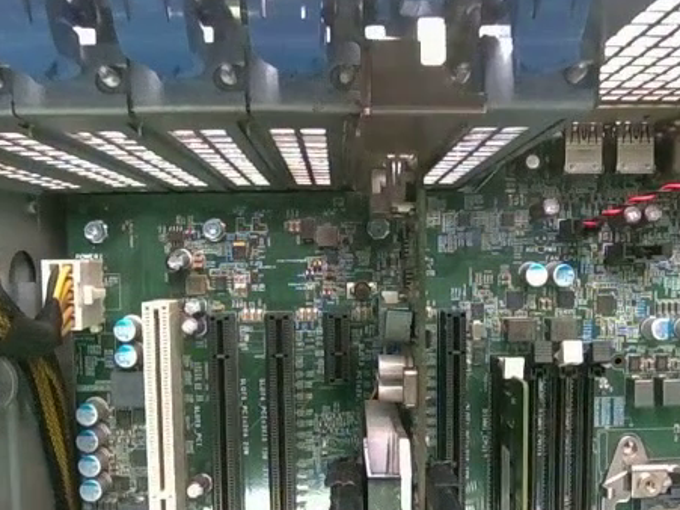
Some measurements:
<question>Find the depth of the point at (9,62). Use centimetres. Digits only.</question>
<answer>9.7</answer>
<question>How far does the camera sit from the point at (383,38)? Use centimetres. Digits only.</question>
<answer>10.6</answer>
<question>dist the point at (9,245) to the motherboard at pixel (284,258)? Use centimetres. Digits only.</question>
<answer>8.7</answer>
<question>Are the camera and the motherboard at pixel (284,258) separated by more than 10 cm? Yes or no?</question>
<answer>Yes.</answer>
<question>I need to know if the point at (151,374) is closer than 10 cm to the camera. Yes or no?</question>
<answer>No.</answer>
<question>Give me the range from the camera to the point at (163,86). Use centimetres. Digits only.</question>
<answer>10.6</answer>
